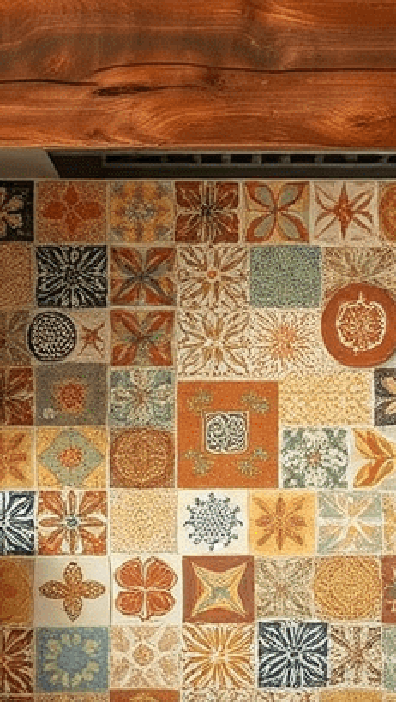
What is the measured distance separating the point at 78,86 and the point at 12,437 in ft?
2.14

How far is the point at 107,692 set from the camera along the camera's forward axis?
8.90 feet

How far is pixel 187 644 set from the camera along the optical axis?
2710 mm

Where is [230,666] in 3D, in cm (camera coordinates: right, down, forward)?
(5, 53, 271)

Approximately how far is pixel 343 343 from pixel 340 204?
0.76 ft

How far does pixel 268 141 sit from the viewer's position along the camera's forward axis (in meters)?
2.35

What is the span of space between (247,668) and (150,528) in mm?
285

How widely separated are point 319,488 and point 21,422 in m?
0.51

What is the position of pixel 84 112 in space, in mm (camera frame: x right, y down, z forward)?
(-160, -336, 2366)

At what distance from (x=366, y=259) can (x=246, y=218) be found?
210 mm

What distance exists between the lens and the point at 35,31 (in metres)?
2.36

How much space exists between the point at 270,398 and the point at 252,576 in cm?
30

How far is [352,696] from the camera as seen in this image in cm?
270

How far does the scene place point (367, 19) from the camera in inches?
92.6

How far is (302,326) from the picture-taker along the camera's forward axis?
2741 mm

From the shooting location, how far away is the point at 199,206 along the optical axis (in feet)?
9.04

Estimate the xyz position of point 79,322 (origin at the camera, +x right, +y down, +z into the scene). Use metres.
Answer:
(-0.20, -0.05, 2.75)

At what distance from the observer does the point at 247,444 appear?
8.96 ft
